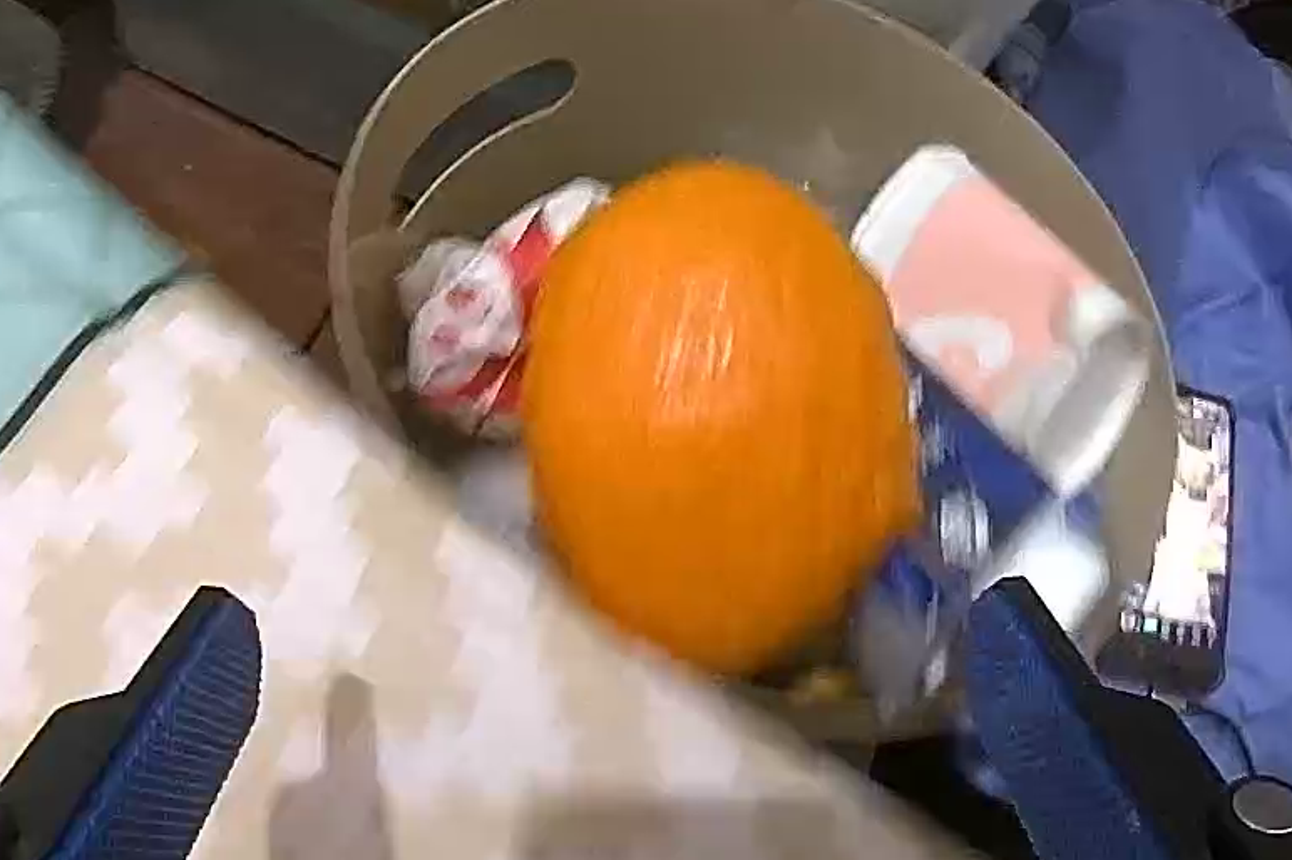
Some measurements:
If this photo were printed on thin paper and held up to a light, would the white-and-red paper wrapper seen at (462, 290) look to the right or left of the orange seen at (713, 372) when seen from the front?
left
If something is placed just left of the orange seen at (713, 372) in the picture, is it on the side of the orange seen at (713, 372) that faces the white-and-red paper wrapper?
yes
